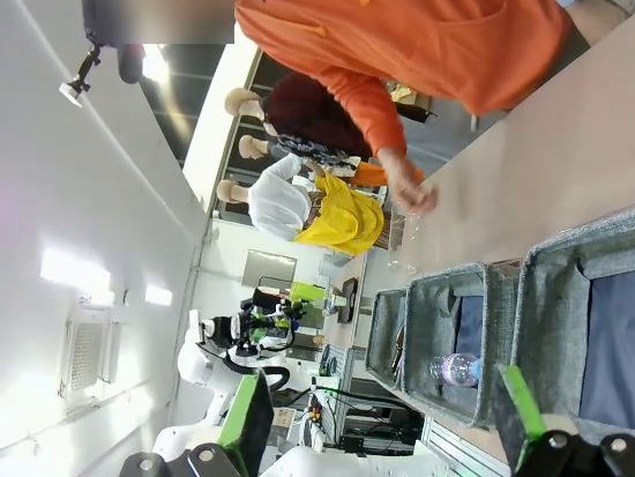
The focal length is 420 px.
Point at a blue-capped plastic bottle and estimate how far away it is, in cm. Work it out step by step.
Location: (457, 370)
Edge pixels: (454, 353), (454, 385)
Size in pixels = 385 - 353 = 32 px
Real size ≈ 5.1 cm
Distance = focal length × real size / size in pixels = 420 × 5.1 / 32 = 66.9 cm
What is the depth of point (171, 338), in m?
4.782
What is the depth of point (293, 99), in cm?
192.9
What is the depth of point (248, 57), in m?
5.156
